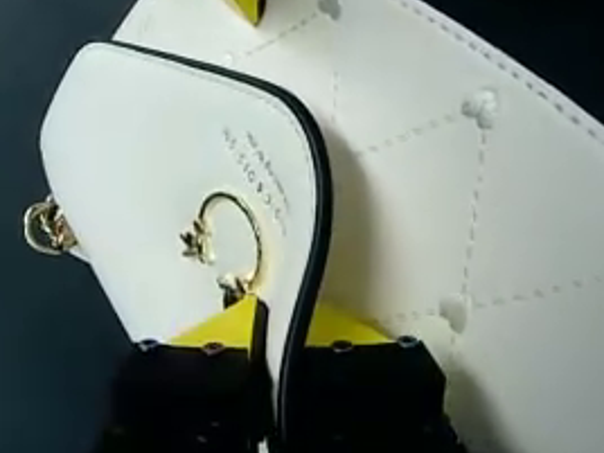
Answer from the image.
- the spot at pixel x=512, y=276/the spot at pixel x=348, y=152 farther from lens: spot at pixel x=348, y=152
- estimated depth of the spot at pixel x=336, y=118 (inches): 4.3
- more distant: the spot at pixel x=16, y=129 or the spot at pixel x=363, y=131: spot at pixel x=16, y=129
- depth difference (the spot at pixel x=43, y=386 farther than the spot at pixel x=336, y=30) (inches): 4.5
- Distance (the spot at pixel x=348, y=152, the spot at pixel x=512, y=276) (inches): 1.8
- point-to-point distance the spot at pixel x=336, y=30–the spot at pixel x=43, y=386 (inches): 9.2
